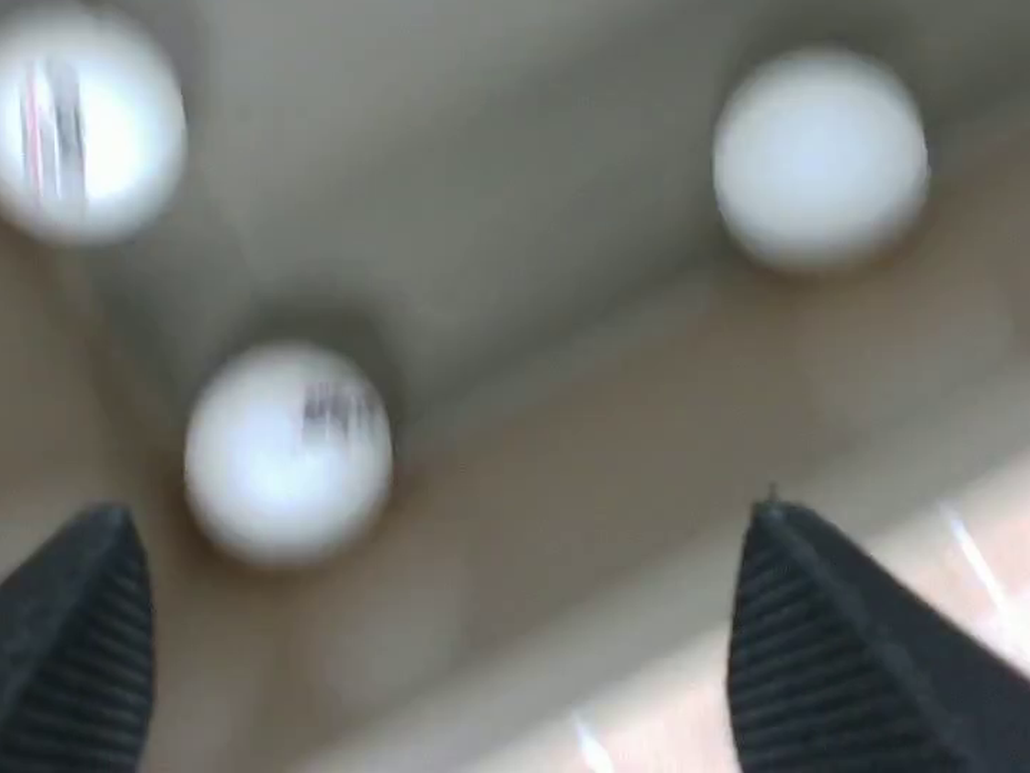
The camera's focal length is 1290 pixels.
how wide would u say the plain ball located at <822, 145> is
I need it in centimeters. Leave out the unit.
4.1
